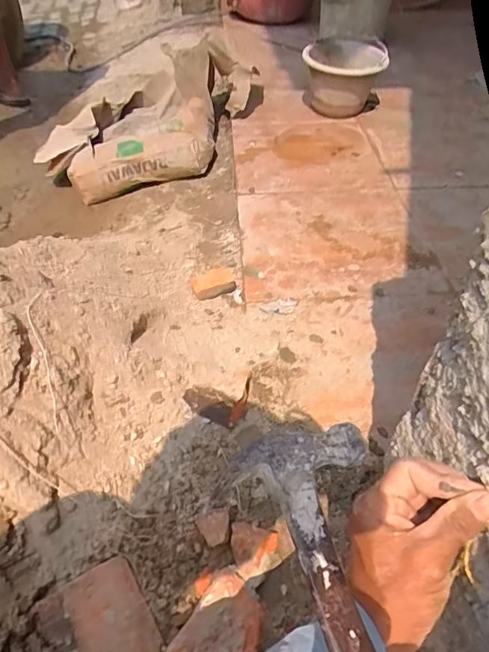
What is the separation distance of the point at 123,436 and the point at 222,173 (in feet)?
3.087

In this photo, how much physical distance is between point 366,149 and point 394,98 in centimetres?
45.4

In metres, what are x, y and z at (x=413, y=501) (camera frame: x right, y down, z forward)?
(0.126, 0.131, 0.354)

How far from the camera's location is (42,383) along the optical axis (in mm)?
581

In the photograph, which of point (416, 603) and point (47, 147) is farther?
point (47, 147)

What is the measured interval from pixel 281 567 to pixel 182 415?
0.229 m

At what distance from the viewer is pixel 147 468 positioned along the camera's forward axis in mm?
619

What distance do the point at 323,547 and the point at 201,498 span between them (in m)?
0.412

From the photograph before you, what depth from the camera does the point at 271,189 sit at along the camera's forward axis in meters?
1.241

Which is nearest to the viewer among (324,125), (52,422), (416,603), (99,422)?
(416,603)

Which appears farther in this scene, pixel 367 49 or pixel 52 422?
pixel 367 49

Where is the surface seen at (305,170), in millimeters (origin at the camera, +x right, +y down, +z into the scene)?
(168, -428, 1312)

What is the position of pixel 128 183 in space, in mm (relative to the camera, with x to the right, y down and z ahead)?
(-333, -408, 1360)

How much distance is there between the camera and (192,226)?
1173 mm

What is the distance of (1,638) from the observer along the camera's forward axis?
18.08 inches

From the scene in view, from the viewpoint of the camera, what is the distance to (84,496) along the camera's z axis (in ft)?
1.871

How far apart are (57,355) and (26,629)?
299 mm

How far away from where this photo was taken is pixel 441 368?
390mm

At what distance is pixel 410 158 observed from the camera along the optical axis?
1.381 meters

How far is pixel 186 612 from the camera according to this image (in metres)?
0.522

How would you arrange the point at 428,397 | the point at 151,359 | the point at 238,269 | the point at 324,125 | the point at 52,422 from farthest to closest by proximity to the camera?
the point at 324,125 → the point at 238,269 → the point at 151,359 → the point at 52,422 → the point at 428,397

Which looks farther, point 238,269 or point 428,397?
point 238,269

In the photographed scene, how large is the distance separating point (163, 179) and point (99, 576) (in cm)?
111.7
